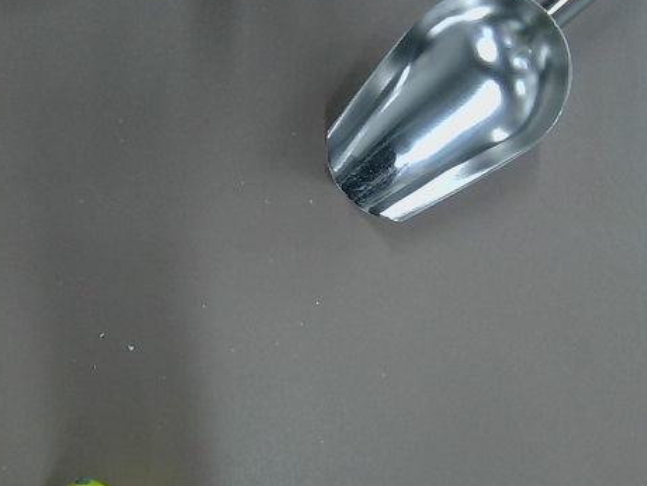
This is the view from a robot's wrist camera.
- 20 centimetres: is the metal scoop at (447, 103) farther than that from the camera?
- Yep
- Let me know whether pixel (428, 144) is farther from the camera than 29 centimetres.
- Yep
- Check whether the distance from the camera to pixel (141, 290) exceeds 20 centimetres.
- Yep
